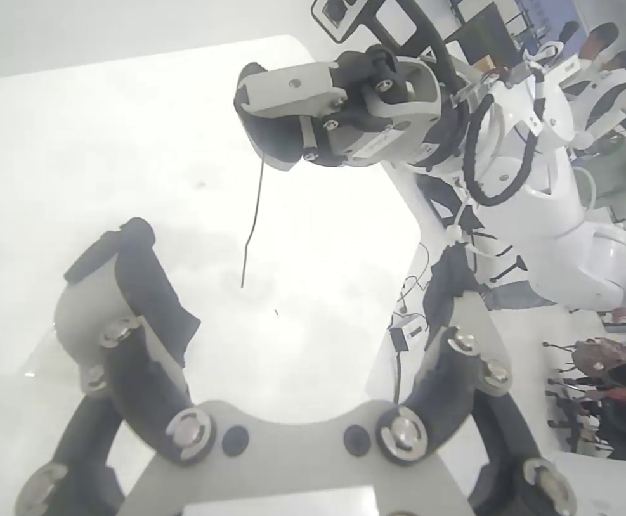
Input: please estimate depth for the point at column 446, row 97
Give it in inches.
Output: The point at column 446, row 97 sits about 7.4 inches away.
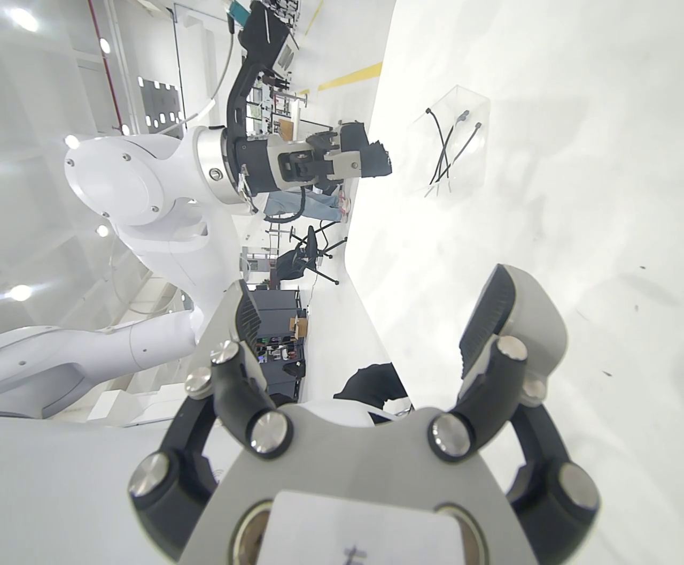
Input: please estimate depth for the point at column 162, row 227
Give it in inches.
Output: The point at column 162, row 227 sits about 9.9 inches away.
